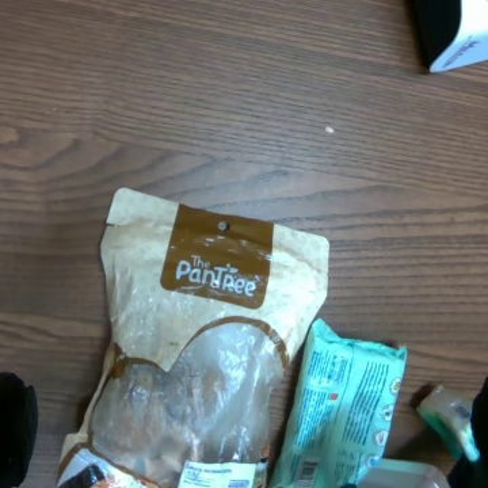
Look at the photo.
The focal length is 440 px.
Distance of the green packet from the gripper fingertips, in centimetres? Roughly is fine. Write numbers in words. twenty-three centimetres
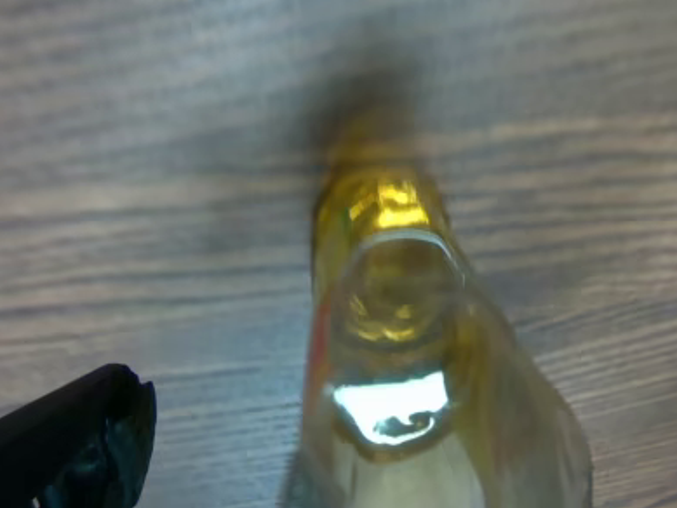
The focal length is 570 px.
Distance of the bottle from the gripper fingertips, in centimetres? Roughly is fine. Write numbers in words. eleven centimetres
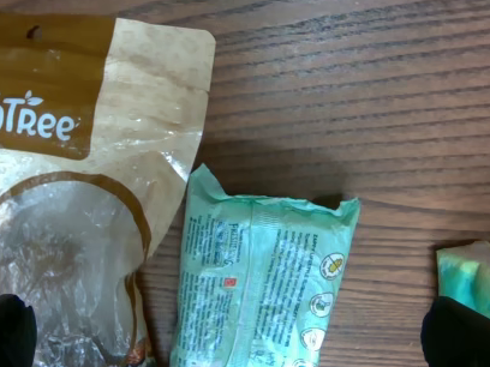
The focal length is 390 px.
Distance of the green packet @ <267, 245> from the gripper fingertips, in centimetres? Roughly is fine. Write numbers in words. eight centimetres
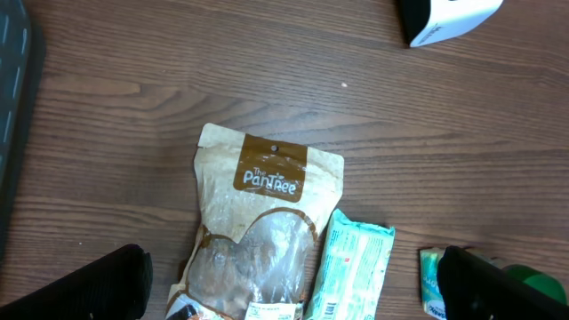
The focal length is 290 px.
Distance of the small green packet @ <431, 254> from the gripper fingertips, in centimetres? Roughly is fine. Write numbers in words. thirty centimetres
